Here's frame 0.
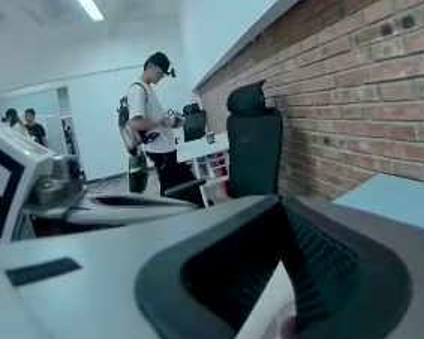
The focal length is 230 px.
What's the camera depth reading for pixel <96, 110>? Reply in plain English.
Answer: 173.4 in or so.
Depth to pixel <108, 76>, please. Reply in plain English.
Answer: I'd estimate 168.6 in.
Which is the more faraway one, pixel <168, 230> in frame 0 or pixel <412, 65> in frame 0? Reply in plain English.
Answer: Looks like pixel <412, 65> in frame 0.
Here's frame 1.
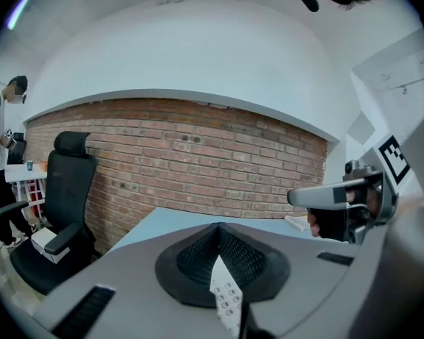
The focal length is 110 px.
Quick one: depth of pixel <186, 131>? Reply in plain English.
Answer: Pixel <186, 131> sits about 25.4 in away.
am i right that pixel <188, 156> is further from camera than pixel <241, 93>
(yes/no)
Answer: yes
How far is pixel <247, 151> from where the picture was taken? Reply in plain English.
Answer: Around 26.3 in.
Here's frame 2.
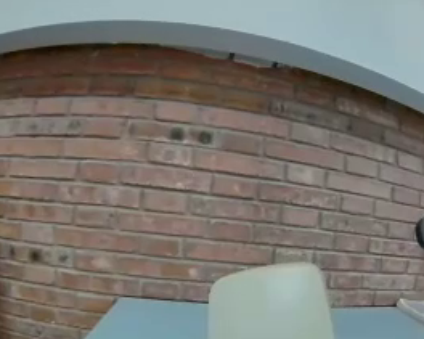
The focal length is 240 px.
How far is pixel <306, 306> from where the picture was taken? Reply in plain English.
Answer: Maybe 2.8 in.
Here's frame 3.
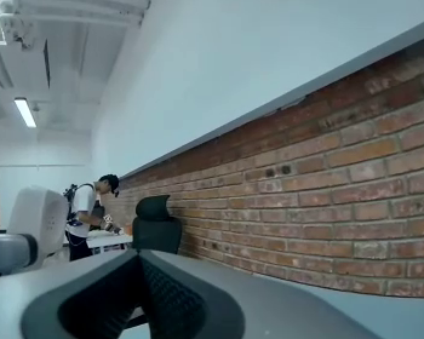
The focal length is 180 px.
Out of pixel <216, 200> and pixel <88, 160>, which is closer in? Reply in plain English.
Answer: Pretty sure it's pixel <216, 200>.
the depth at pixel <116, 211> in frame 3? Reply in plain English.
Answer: It's roughly 104.0 in from the lens.
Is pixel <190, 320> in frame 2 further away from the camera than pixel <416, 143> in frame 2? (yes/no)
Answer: no
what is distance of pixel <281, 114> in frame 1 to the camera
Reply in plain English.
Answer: Pixel <281, 114> in frame 1 sits about 21.4 in away.
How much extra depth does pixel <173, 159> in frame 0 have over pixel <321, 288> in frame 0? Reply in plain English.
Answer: Pixel <173, 159> in frame 0 is 75.1 in farther back.
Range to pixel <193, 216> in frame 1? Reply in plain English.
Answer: 24.6 in.
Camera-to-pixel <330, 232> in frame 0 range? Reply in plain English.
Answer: 2.9 in from the camera.
